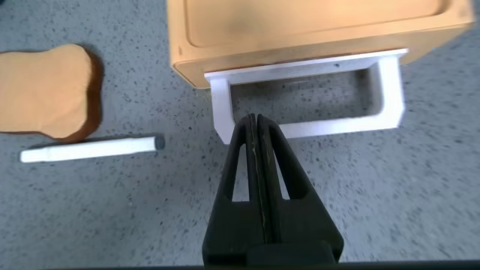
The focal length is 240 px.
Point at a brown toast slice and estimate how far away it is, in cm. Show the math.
Position in the image: (45, 101)
Edges: (51, 49), (51, 137)
Size in the image = 137 − 49 = 88 px
Actual size ≈ 8.8 cm
Depth = focal length × actual size / size in the image = 240 × 8.8 / 88 = 24.0 cm
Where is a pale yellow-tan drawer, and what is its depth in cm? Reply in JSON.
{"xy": [300, 34], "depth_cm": 15.7}
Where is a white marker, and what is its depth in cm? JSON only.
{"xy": [90, 148], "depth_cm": 23.5}
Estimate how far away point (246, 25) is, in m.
0.17
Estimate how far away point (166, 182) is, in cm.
23.9
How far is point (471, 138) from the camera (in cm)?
21.3
